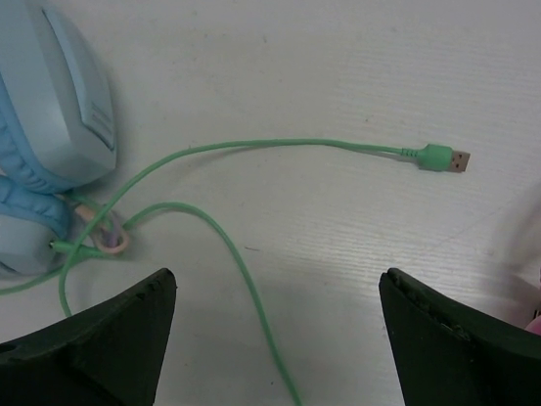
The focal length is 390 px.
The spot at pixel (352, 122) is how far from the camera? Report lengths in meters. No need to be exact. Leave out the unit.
0.26
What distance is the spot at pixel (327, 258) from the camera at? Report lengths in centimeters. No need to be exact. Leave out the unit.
24
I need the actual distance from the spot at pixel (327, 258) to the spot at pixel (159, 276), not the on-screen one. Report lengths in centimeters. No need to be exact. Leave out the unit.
13
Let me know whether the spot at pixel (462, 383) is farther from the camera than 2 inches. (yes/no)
yes
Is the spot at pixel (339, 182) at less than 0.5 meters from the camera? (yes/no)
yes
